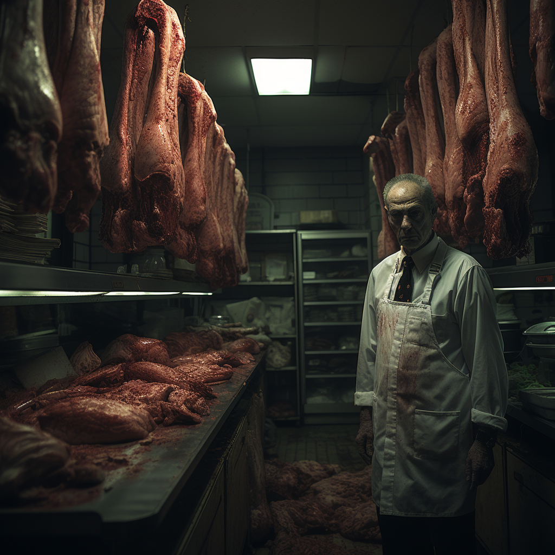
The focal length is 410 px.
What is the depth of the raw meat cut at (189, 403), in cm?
190.8
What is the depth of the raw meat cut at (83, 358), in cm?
236.0
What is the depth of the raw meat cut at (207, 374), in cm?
262.3
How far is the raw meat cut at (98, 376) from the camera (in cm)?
209.6
